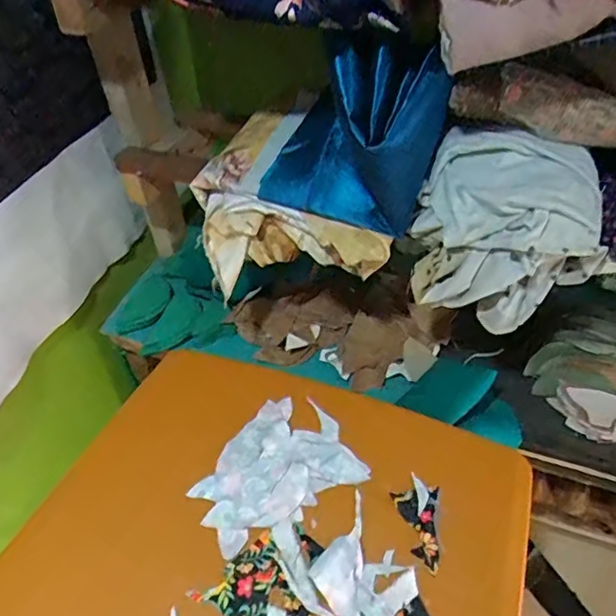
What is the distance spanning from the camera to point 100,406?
101.1 centimetres

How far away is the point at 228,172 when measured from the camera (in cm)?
66.0

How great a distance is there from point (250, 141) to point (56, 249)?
376mm

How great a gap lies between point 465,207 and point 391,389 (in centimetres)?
31.7

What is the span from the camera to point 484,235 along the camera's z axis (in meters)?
0.577

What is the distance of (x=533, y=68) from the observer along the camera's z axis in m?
0.539

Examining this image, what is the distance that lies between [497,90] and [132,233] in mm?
672

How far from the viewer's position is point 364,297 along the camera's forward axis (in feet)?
2.934

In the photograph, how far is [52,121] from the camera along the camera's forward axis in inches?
30.92

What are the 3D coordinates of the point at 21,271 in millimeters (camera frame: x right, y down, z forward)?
(-412, -52, 803)

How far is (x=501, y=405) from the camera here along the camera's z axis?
29.46 inches

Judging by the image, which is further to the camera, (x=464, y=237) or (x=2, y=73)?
(x=2, y=73)

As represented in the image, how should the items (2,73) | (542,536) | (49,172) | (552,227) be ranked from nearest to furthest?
(552,227), (2,73), (49,172), (542,536)

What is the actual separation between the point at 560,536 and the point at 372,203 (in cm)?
91.0

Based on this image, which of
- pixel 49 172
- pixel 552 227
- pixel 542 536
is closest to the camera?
pixel 552 227

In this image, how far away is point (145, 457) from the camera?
881 mm

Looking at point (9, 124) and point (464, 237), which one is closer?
point (464, 237)

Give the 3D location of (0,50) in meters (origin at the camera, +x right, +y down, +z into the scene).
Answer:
(-0.374, -0.313, 0.679)

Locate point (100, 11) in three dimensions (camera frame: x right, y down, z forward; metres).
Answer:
(-0.256, -0.366, 0.689)

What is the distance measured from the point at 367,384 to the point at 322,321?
0.131m

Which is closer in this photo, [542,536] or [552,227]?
[552,227]

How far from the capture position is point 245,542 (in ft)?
1.818

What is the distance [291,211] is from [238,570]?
0.379 metres
